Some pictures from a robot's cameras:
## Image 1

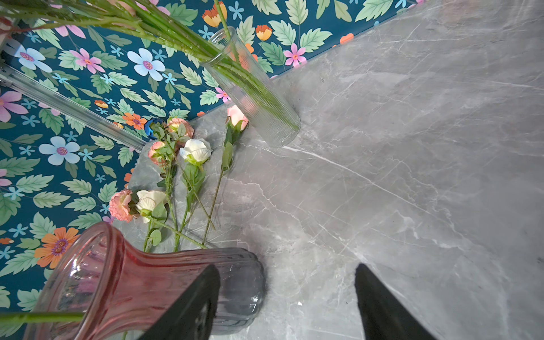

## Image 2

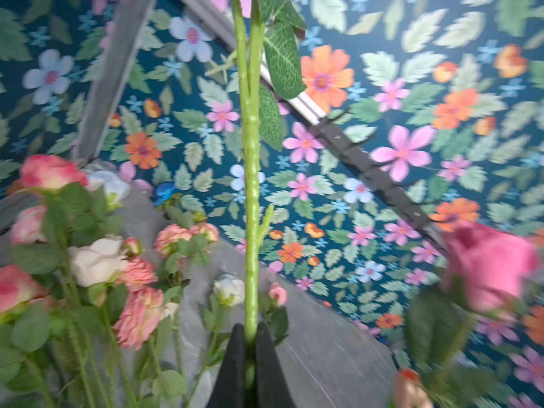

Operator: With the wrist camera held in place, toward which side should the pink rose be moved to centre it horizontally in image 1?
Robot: Right.
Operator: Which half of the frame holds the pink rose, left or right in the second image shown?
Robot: Left.
